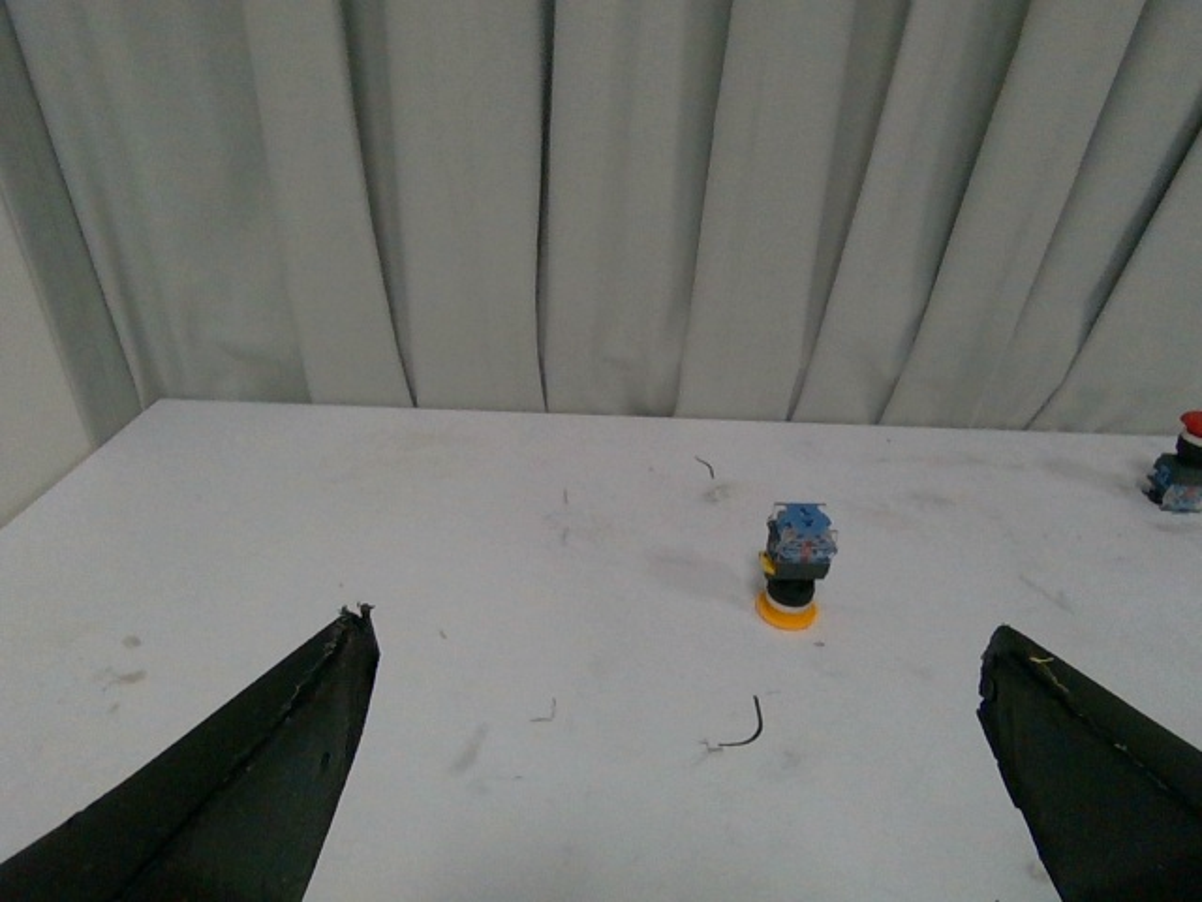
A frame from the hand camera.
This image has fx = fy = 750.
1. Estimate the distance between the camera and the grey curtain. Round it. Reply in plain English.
The estimated depth of the grey curtain from the camera is 58 cm.
